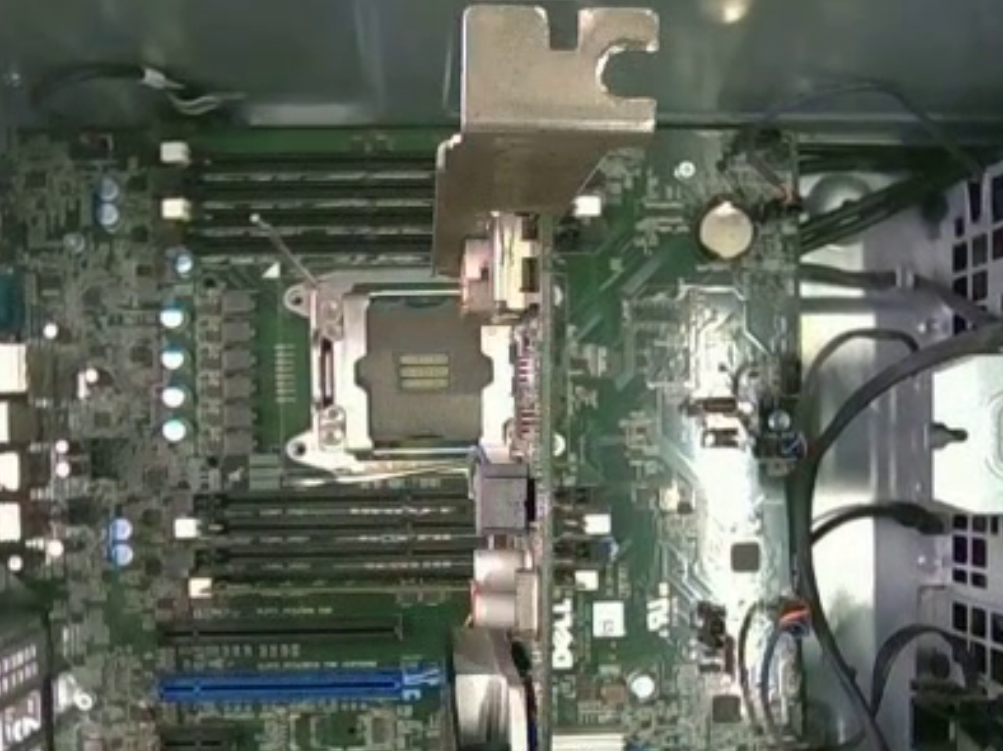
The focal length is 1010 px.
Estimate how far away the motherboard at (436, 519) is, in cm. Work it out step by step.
Actual span: about 28.7 cm
Edge pixels: (2, 528), (781, 513)
Apparent span = sqrt((781 - 2)^2 + (528 - 513)^2) = 779 px
Distance from the camera = focal length * actual span / apparent span = 1010 * 28.7 / 779 = 37.2 cm
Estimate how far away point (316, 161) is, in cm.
36.9
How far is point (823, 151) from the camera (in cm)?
38.4
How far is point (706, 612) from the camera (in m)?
0.379
